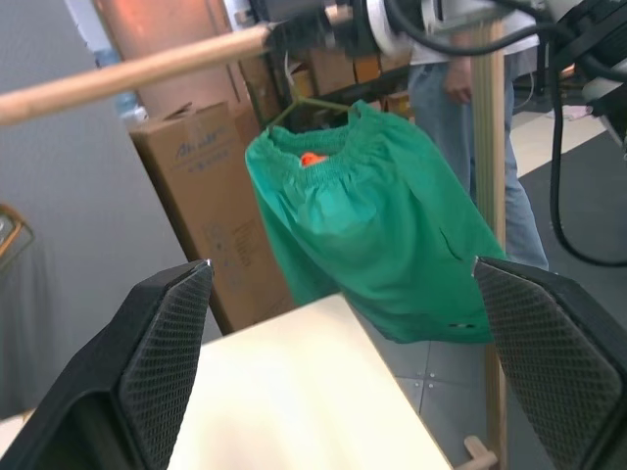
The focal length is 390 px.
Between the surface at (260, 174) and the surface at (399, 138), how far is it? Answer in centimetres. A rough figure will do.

18

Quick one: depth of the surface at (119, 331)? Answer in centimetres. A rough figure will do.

7

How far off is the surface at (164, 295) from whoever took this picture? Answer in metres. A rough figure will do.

0.08

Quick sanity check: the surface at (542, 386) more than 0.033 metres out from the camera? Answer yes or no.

yes

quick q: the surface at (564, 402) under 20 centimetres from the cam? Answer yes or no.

yes

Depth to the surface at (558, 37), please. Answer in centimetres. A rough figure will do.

24

